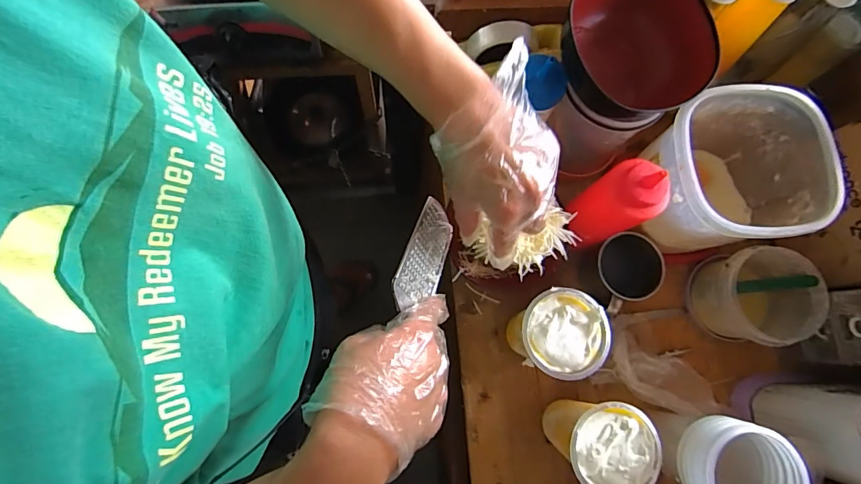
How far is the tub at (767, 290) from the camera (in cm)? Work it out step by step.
Edge pixels: (687, 296), (829, 296)
Actual size ≈ 18.4 cm
Size in the image = 829 - 687 = 142 px
Focal length ≈ 440 px
Depth = focal length × actual size / size in the image = 440 × 18.4 / 142 = 57.0 cm
